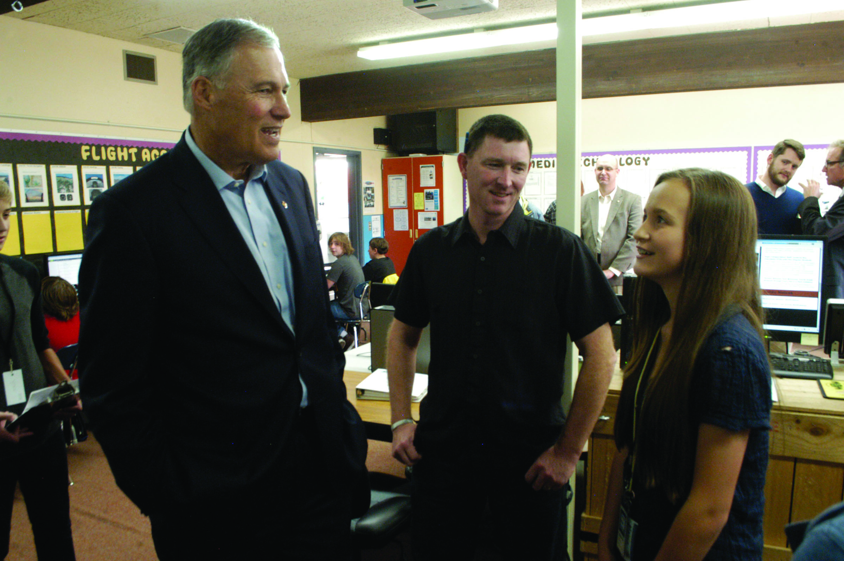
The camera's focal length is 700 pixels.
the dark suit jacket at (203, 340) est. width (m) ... 0.5
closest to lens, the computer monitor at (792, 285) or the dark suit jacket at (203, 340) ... dark suit jacket
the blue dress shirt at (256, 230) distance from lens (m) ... 1.5
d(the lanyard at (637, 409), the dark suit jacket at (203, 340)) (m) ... 0.9
